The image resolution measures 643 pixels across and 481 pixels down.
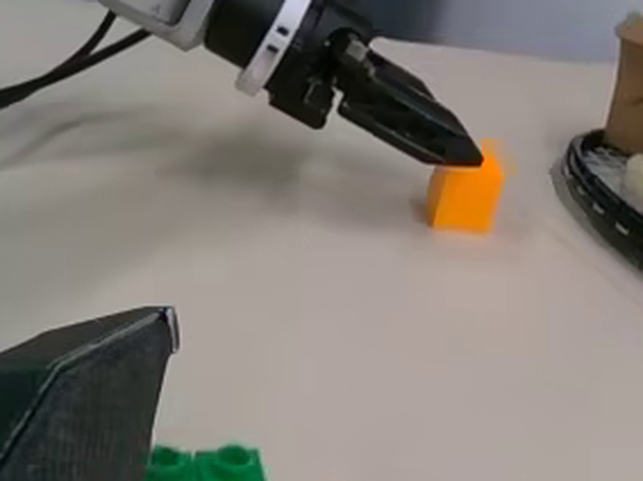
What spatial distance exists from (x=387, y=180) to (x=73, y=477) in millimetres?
439

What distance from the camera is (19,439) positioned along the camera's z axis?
0.221ft

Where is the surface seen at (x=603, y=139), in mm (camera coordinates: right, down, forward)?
(203, -73, 628)

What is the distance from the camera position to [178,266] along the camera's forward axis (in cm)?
37.3

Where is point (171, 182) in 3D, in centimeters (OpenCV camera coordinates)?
(-7.1, -2.8, 45.0)

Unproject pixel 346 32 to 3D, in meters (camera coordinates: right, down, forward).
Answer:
(0.013, -0.096, 0.419)

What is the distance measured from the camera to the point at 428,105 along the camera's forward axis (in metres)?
0.424

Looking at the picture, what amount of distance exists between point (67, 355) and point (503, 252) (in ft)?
1.249

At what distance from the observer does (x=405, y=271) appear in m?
0.407

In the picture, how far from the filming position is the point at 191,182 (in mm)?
455

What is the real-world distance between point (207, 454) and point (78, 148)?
0.284 metres

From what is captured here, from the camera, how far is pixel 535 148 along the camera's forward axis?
0.614 meters

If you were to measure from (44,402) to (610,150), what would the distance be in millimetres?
599

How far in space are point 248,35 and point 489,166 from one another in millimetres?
133

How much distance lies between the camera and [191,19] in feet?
1.371

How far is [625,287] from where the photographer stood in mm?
431

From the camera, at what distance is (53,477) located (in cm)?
7.1
